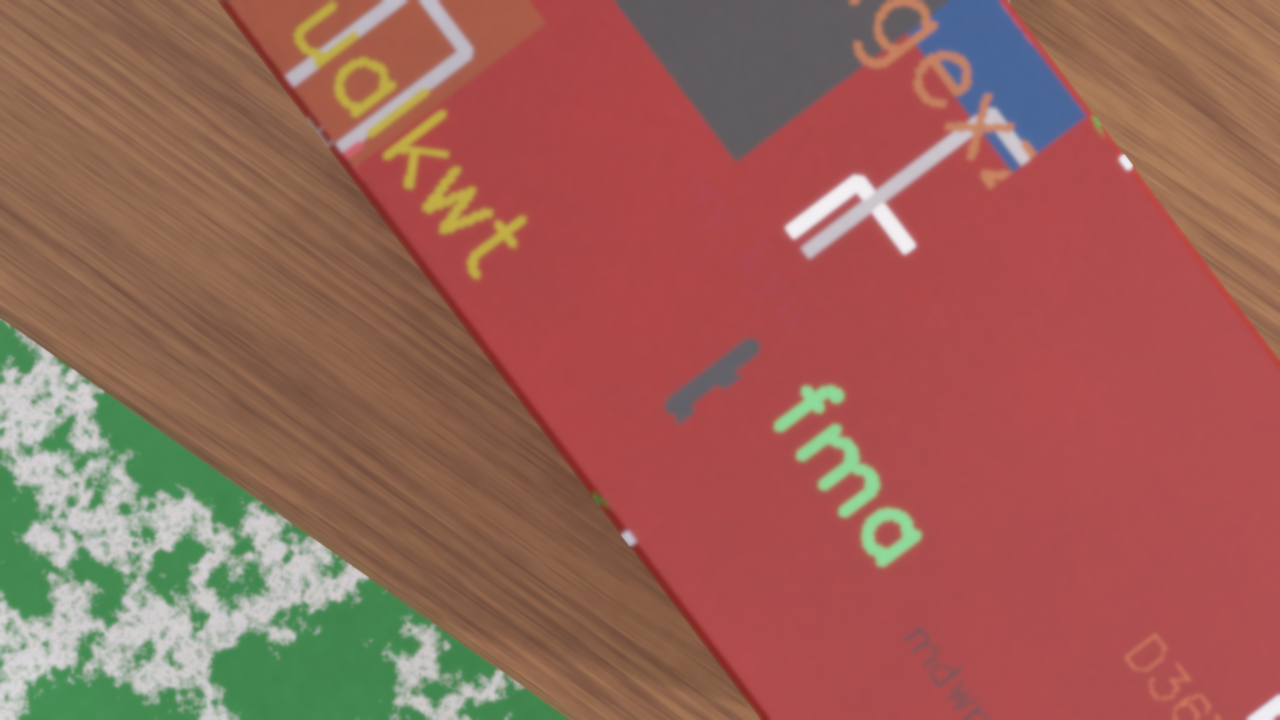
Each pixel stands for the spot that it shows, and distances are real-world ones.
The distance from pixel column 884, row 481 to pixel column 576, row 227 is 38 mm.
The distance from the camera to pixel column 26, row 455 comes out to 1011 mm.
Pixel column 800, row 675 and pixel column 26, row 455 sit about 912 mm from each other.
Going straight from pixel column 927, row 144 to pixel column 559, row 223 covers 35 mm.
Seen from the camera, of pixel column 1070, row 61 and pixel column 576, row 227 the further one is pixel column 1070, row 61.
Pixel column 884, row 481 lies at roughly 172 mm from the camera.
Pixel column 559, row 223 appears at a camera distance of 172 mm.
